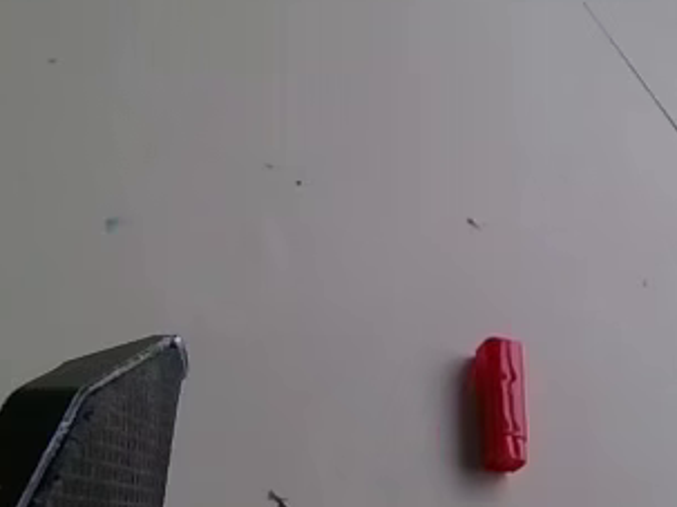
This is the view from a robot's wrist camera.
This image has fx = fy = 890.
Subtracting the depth of the spot at (130, 354) from that of the cap located at (497, 407) gives 0.12 meters.
The camera sees the spot at (90, 378) at a depth of 0.08 meters.
The depth of the spot at (88, 260) is 0.21 meters.
In this image, the depth of the spot at (287, 244) is roughly 0.23 meters.
When the spot at (412, 374) and the spot at (79, 416) are compared by camera distance, the farther is the spot at (412, 374).
